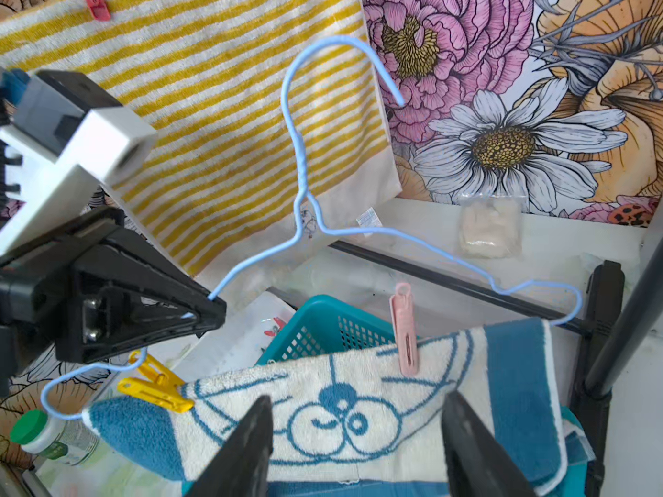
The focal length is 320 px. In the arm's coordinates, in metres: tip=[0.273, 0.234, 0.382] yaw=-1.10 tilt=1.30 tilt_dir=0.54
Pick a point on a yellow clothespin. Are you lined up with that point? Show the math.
Yellow clothespin: pixel (154, 387)
Going straight down, the gripper lands: below the picture
Error right in the picture ≈ -0.174 m
Error up in the picture ≈ 0.057 m
Picture right, in the arm's axes = (cos(yaw), sin(yaw)) = (cos(-1.10), sin(-1.10)) = (0.454, -0.891)
Picture up, in the arm's axes = (-sin(yaw), cos(yaw)) = (0.891, 0.454)
Move = error right × picture right + error up × picture up = -0.174 × (0.454, -0.891) + 0.057 × (0.891, 0.454) = (-0.028, 0.181) m
New position = tip + move = (0.273, 0.234) + (-0.028, 0.181) = (0.245, 0.415) m
Distance to move = √((-0.028)² + 0.181²) = 0.183 m
Lined up (within 0.02 m)? 0.183 ≥ 0.02, so no
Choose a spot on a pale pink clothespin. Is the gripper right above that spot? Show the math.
Pale pink clothespin: pixel (403, 330)
Going straight down, the gripper lands: below the picture
Error right in the picture ≈ 0.003 m
Error up in the picture ≈ 0.090 m
Picture right, in the arm's axes = (cos(yaw), sin(yaw)) = (cos(-1.10), sin(-1.10)) = (0.454, -0.891)
Picture up, in the arm's axes = (-sin(yaw), cos(yaw)) = (0.891, 0.454)
Move = error right × picture right + error up × picture up = 0.003 × (0.454, -0.891) + 0.090 × (0.891, 0.454) = (0.082, 0.038) m
New position = tip + move = (0.273, 0.234) + (0.082, 0.038) = (0.355, 0.272) m
Distance to move = √(0.082² + 0.038²) = 0.090 m
Lined up (within 0.02 m)? 0.090 ≥ 0.02, so no
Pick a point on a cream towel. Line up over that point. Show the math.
Cream towel: pixel (402, 419)
Going straight down, the gripper lands: below the picture
Error right in the picture ≈ -0.010 m
Error up in the picture ≈ 0.052 m
Picture right, in the arm's axes = (cos(yaw), sin(yaw)) = (cos(-1.10), sin(-1.10)) = (0.454, -0.891)
Picture up, in the arm's axes = (-sin(yaw), cos(yaw)) = (0.891, 0.454)
Move = error right × picture right + error up × picture up = -0.010 × (0.454, -0.891) + 0.052 × (0.891, 0.454) = (0.042, 0.033) m
New position = tip + move = (0.273, 0.234) + (0.042, 0.033) = (0.315, 0.267) m
Distance to move = √(0.042² + 0.033²) = 0.053 m
Lined up to begin with (within 0.02 m)? 0.053 ≥ 0.02, so no
